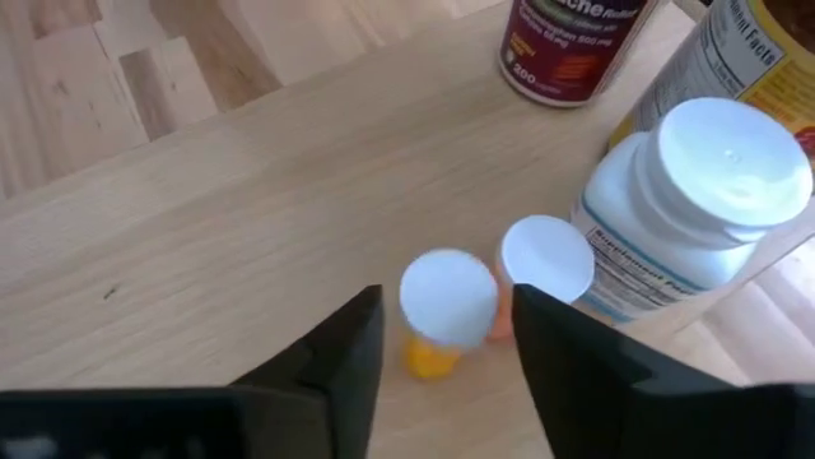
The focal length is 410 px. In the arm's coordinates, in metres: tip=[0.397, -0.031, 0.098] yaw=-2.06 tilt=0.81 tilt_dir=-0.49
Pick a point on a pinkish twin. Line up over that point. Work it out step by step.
Pinkish twin: at (541, 267)
Spot straight below the gripper: (441, 340)
Gap right in the picture: about 0.023 m
Gap up in the picture: about 0.009 m
Picture right, in the arm's axes = (cos(yaw), sin(yaw)) = (cos(-2.06), sin(-2.06)) = (-0.470, -0.883)
Picture up, in the arm's axes = (-sin(yaw), cos(yaw)) = (0.883, -0.470)
Move = gap right * picture right + gap up * picture up = 0.023 * (-0.470, -0.883) + 0.009 * (0.883, -0.470) = (-0.003, -0.025) m
Goal = tip + move = (0.397, -0.031) + (-0.003, -0.025) = (0.394, -0.056) m
Distance to move = sqrt((-0.003)^2 + (-0.025)^2) = 0.025 m
Lined up before the move (within 0.02 m)? 0.025 >= 0.02, so no
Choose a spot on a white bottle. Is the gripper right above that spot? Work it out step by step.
White bottle: at (688, 205)
Spot straight below the gripper: (441, 340)
Gap right in the picture: about 0.055 m
Gap up in the picture: about 0.019 m
Picture right, in the arm's axes = (cos(yaw), sin(yaw)) = (cos(-2.06), sin(-2.06)) = (-0.470, -0.883)
Picture up, in the arm's axes = (-sin(yaw), cos(yaw)) = (0.883, -0.470)
Move = gap right * picture right + gap up * picture up = 0.055 * (-0.470, -0.883) + 0.019 * (0.883, -0.470) = (-0.009, -0.057) m
Goal = tip + move = (0.397, -0.031) + (-0.009, -0.057) = (0.388, -0.088) m
Distance to move = sqrt((-0.009)^2 + (-0.057)^2) = 0.058 m
Lined up (within 0.02 m)? 0.058 >= 0.02, so no
